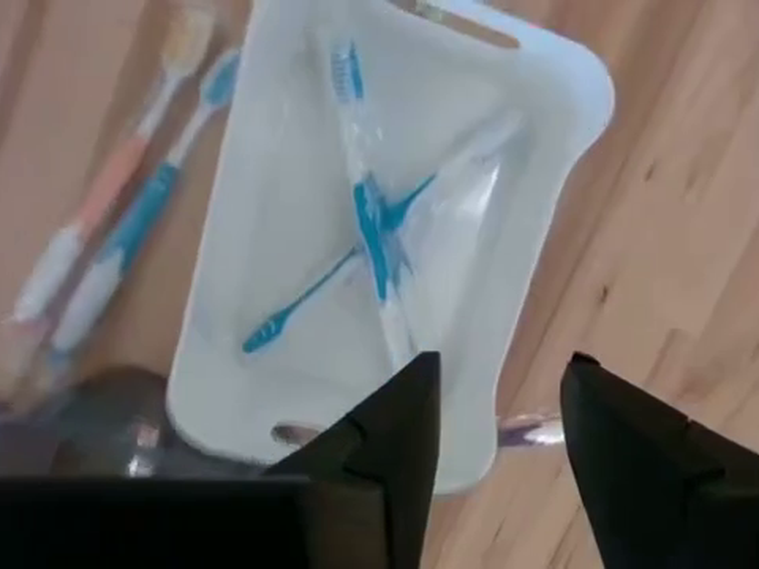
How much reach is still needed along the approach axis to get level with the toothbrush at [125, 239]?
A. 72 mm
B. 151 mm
B. 151 mm
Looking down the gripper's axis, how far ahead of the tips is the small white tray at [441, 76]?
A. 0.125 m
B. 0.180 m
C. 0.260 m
B. 0.180 m
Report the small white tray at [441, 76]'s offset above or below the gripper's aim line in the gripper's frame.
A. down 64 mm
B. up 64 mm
B. up 64 mm
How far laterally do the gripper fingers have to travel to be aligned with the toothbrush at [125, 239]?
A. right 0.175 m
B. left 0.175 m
B. left 0.175 m
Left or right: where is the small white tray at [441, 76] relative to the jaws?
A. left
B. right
A. left
